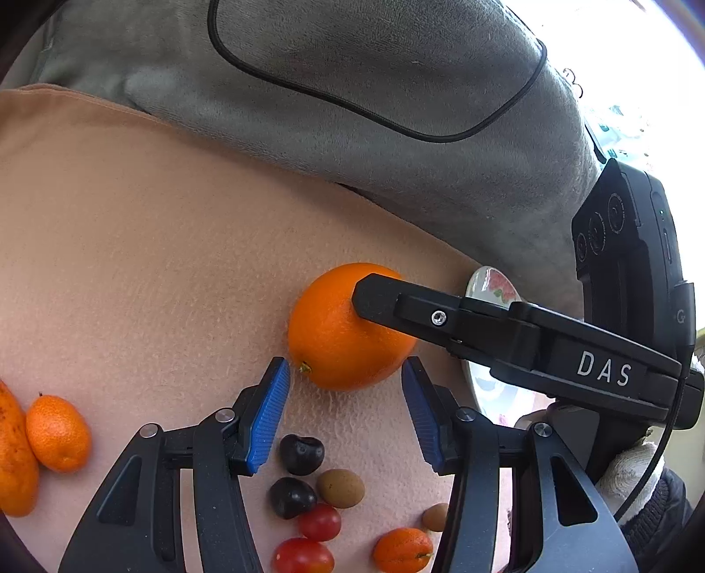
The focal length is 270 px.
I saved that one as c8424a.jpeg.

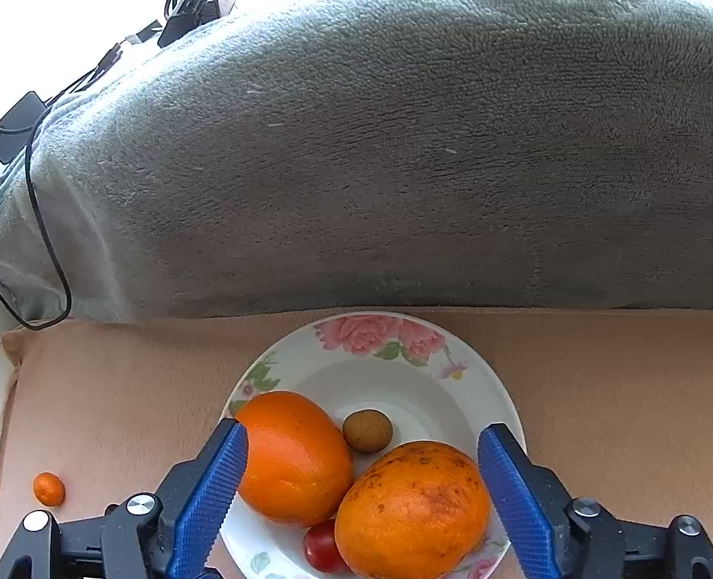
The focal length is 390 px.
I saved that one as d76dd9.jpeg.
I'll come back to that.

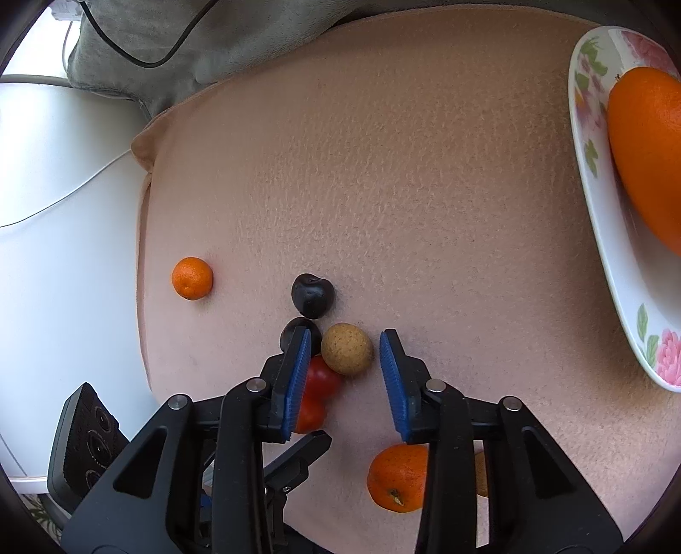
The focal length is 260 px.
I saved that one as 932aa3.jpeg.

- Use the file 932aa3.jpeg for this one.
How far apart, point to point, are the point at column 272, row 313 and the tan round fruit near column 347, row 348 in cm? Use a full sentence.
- In the real scene, the point at column 272, row 313 and the tan round fruit near column 347, row 348 are separated by 6.9 cm, point to point.
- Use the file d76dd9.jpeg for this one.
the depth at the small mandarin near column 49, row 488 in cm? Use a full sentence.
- The small mandarin near column 49, row 488 lies at roughly 26.2 cm from the camera.
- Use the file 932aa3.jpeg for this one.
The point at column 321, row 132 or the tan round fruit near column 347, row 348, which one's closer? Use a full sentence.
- Of the point at column 321, row 132 and the tan round fruit near column 347, row 348, the one nearer the lens is the tan round fruit near column 347, row 348.
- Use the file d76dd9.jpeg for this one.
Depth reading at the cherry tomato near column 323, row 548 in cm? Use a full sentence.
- The distance from the camera to the cherry tomato near column 323, row 548 is 16.4 cm.
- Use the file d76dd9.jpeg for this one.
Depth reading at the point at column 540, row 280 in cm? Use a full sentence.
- From where the picture was taken, the point at column 540, row 280 is about 17.9 cm away.
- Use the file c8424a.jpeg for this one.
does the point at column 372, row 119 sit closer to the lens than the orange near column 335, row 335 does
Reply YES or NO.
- NO.
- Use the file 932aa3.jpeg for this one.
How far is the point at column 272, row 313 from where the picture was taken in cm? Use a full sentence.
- The range from the camera to the point at column 272, row 313 is 16.6 cm.
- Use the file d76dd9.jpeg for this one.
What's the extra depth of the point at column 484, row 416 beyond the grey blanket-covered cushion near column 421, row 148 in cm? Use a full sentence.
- The depth gap between the grey blanket-covered cushion near column 421, row 148 and the farther point at column 484, row 416 is 6.3 cm.
